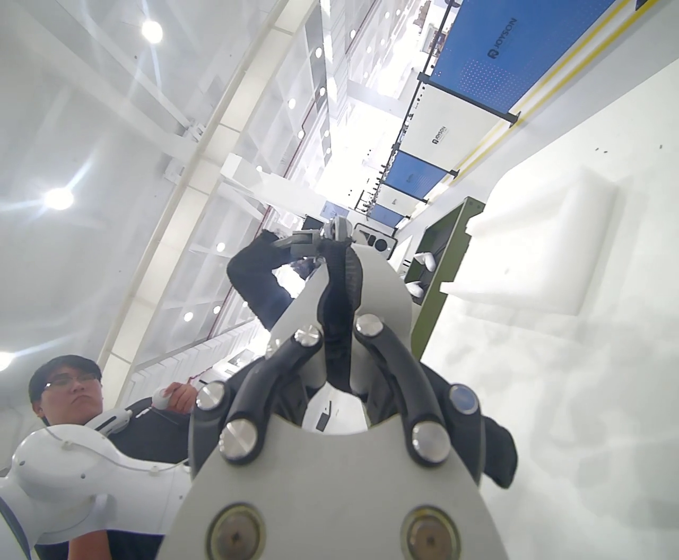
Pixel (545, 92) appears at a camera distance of 2.225 meters.
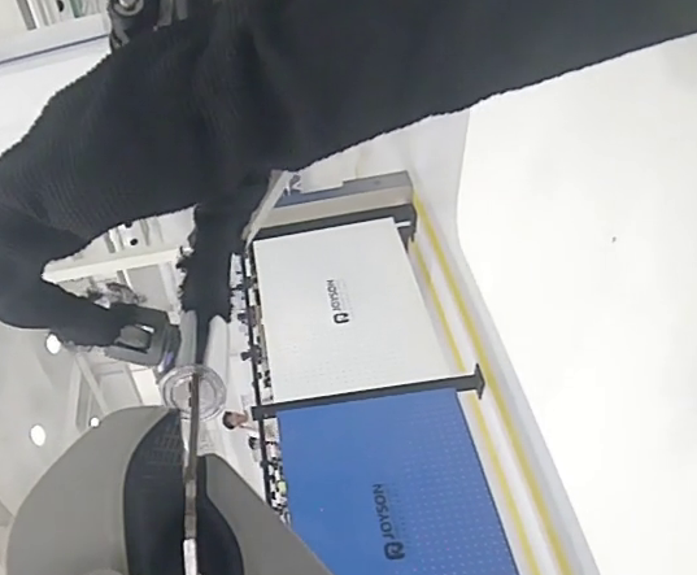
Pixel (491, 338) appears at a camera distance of 3.251 meters.
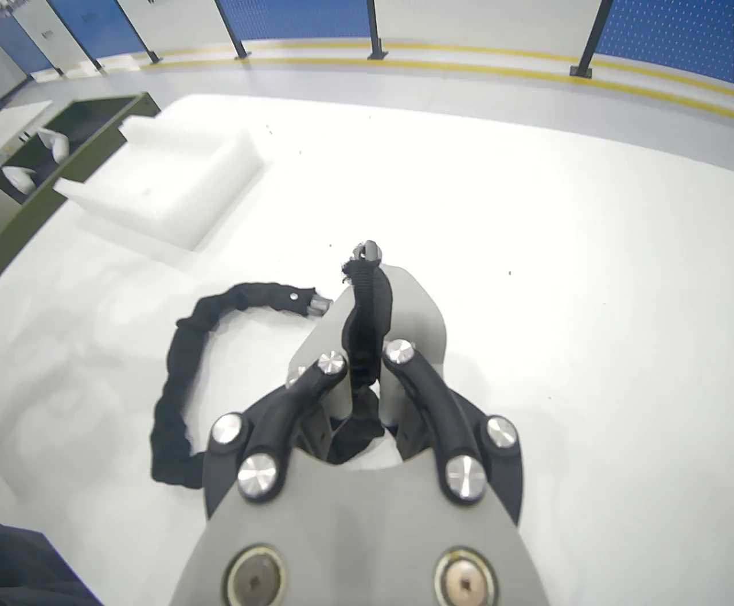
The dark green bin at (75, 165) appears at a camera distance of 0.499 meters.
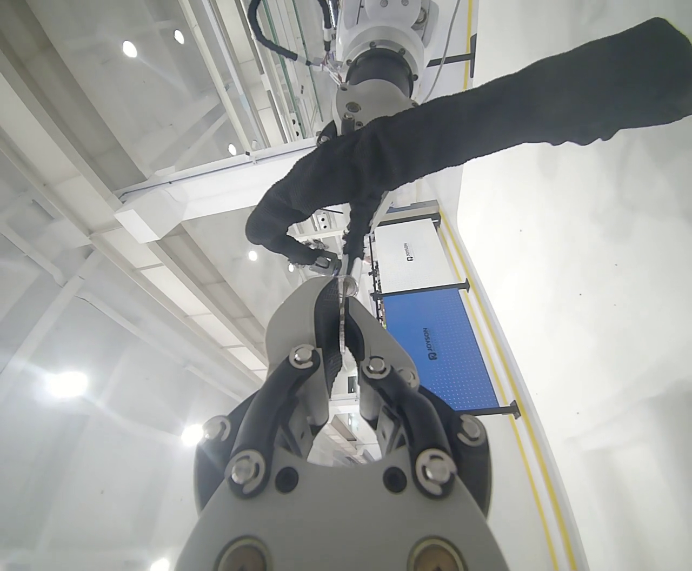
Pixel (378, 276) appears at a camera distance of 3.686 meters.
